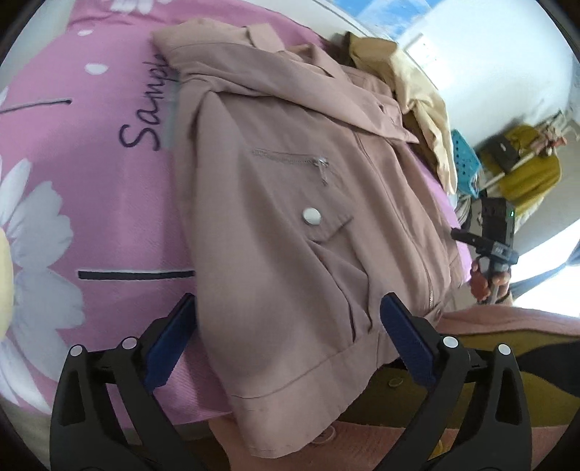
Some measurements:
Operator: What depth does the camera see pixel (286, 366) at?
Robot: 10.1 cm
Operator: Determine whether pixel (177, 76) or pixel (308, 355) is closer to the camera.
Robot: pixel (308, 355)
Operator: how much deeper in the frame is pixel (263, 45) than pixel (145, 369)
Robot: 18.9 cm
